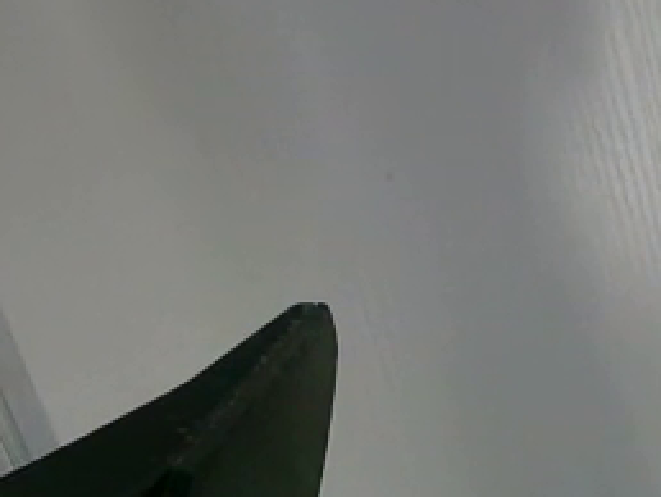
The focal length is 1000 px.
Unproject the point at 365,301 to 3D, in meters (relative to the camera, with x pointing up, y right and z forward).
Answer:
(-0.016, 0.012, 0.323)

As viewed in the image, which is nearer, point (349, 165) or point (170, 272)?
point (349, 165)

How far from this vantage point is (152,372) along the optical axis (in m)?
0.345

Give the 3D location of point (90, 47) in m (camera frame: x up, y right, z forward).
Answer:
(0.060, -0.070, 0.309)

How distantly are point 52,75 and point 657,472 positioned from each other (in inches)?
9.07

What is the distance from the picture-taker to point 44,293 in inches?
13.47

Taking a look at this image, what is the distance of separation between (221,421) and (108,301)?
0.246 metres

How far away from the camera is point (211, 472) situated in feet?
0.306

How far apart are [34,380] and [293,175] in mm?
117

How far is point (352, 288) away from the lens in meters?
0.322

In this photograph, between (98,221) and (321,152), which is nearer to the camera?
(321,152)

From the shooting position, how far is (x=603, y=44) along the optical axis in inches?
11.06

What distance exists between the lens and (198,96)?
0.308m

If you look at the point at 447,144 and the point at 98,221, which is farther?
the point at 98,221

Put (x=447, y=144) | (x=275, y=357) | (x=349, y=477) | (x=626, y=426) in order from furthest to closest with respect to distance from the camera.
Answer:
(x=349, y=477), (x=626, y=426), (x=447, y=144), (x=275, y=357)

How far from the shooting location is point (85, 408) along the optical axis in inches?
13.96

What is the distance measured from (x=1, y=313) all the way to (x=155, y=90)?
0.096 metres

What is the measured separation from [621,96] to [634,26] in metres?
0.021

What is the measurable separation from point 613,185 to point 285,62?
105mm

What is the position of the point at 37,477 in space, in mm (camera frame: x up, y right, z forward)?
(-19, -24, 90)

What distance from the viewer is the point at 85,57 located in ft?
1.019

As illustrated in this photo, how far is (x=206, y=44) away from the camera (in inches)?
11.91

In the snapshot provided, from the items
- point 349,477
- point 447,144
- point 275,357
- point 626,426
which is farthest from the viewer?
point 349,477
